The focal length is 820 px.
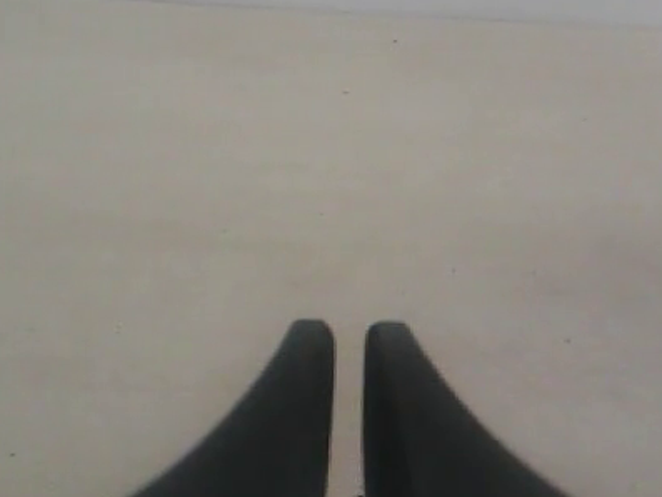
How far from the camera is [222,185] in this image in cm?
45.7

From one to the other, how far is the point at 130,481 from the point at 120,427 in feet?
0.08

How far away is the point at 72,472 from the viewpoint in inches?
12.26

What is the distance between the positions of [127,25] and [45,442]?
379 mm

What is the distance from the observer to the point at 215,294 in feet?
1.27

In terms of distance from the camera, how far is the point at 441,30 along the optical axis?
0.64 m

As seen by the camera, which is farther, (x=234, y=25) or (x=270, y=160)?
(x=234, y=25)

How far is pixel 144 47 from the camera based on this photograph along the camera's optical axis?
583mm

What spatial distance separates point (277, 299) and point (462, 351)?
89 mm

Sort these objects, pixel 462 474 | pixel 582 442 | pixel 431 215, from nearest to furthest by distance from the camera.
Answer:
pixel 462 474
pixel 582 442
pixel 431 215

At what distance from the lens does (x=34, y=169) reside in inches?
18.07

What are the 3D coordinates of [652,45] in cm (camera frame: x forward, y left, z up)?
(63.8, -25.6, 16.1)

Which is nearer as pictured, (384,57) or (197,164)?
(197,164)

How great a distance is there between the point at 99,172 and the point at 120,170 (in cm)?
1.2

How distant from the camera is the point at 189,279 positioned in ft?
1.30

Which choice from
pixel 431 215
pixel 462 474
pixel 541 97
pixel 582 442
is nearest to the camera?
pixel 462 474

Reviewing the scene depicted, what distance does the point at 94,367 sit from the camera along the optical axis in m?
0.35

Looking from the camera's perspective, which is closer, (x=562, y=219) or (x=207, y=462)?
(x=207, y=462)

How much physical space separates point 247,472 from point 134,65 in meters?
0.52

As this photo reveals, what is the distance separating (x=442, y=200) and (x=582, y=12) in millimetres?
298

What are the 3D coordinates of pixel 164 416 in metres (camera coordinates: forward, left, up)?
(0.333, 0.065, -0.065)

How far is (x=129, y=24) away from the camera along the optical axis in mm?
614

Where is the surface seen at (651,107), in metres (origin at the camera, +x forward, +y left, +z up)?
(0.559, -0.222, 0.098)
